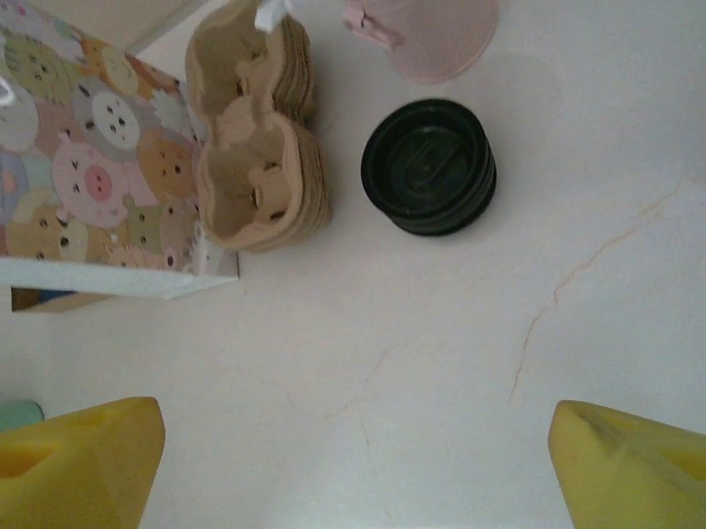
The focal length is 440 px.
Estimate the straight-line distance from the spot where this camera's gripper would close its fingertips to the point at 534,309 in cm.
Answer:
25.1

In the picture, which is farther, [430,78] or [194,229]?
[194,229]

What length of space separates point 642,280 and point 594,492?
24.8 centimetres

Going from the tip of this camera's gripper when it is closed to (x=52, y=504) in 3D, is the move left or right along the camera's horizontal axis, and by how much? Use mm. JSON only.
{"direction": "left", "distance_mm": 45}

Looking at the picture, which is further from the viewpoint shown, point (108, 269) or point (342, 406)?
point (342, 406)

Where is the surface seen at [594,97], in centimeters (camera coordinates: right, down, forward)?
(17.1, -11.7, 30.1)

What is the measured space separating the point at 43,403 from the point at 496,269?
0.640 metres

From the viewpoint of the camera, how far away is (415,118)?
0.312 meters

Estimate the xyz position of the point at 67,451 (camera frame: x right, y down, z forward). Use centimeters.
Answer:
(-4.5, 3.0, 6.8)

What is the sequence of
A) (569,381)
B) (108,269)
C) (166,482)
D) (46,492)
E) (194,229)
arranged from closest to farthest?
(46,492) → (569,381) → (108,269) → (194,229) → (166,482)

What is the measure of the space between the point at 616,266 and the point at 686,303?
0.044m

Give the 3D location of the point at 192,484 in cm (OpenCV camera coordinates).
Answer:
(-16.7, 23.2, 45.3)

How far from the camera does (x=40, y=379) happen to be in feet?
2.016

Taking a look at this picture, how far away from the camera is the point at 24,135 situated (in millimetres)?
280

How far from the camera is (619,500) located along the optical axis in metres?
0.072

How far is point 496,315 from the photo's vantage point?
1.052 feet

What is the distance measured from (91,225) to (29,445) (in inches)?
10.93

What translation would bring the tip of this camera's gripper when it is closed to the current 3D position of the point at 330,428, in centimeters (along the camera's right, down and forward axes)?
(-1.9, 11.0, 28.6)

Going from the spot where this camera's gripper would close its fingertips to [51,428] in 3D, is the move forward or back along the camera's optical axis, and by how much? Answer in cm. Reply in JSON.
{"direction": "back", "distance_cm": 1.9}

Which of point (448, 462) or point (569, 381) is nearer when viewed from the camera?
point (569, 381)

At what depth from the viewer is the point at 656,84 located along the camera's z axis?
0.284m

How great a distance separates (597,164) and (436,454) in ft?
0.795

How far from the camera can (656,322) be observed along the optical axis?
27.3 centimetres

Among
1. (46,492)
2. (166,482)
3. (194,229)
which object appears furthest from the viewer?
(166,482)

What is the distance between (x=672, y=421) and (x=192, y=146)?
43.1 cm

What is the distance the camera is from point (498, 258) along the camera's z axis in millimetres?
324

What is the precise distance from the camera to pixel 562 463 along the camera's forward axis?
9.0cm
